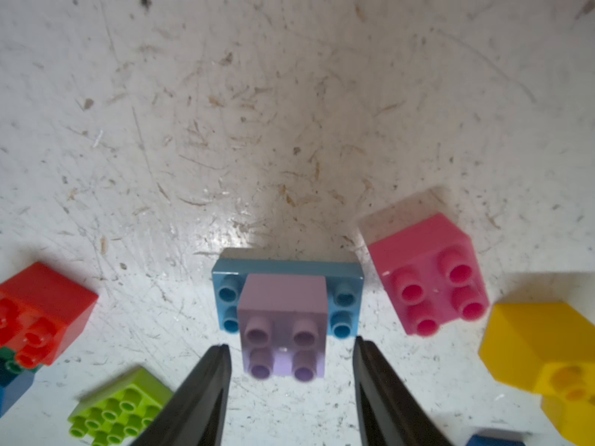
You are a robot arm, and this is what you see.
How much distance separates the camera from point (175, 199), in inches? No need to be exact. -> 4 inches.
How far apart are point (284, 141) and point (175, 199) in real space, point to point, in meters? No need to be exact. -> 0.05 meters.
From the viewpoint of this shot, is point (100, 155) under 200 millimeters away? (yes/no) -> Yes.
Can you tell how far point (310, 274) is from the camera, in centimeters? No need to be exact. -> 10 centimeters.
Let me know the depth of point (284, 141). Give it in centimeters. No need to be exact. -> 9 centimeters.
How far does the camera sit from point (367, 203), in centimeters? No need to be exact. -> 10 centimeters.
